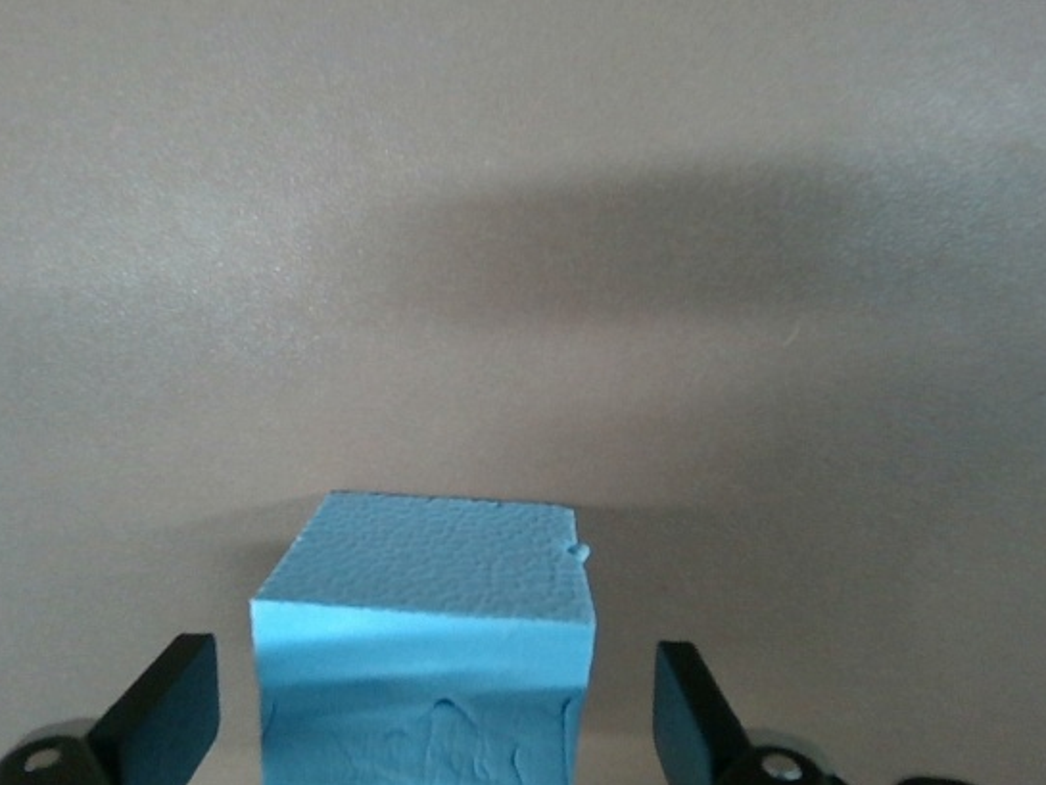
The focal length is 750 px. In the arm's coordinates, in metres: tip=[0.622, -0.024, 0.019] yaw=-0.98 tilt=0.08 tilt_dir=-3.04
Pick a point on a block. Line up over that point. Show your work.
Block: pixel (425, 624)
Spot straight below the gripper: (437, 684)
Gap right in the image ≈ 0.004 m
Gap up in the image ≈ 0.035 m
Image right, in the arm's axes = (cos(yaw), sin(yaw)) = (cos(-0.98), sin(-0.98)) = (0.557, -0.830)
Image up, in the arm's axes = (-sin(yaw), cos(yaw)) = (0.830, 0.557)
Move = gap right × image right + gap up × image up = 0.004 × (0.557, -0.830) + 0.035 × (0.830, 0.557) = (0.031, 0.016) m
Goal = tip + move = (0.622, -0.024) + (0.031, 0.016) = (0.653, -0.008) m
Length of the move = √(0.031² + 0.016²) = 0.035 m
Lined up to begin with (within 0.02 m)? 0.035 ≥ 0.02, so no
